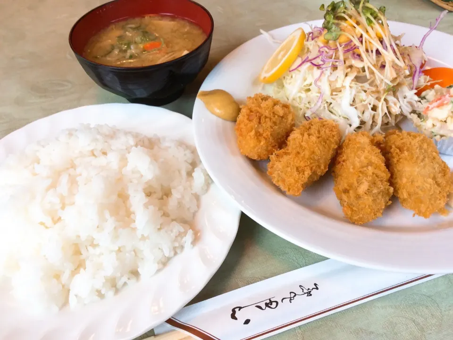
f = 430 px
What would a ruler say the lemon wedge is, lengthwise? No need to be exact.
52 mm
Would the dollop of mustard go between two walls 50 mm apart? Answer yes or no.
yes
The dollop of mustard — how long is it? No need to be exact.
33 mm
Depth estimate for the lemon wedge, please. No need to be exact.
338 mm
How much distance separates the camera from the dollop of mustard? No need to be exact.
311 mm
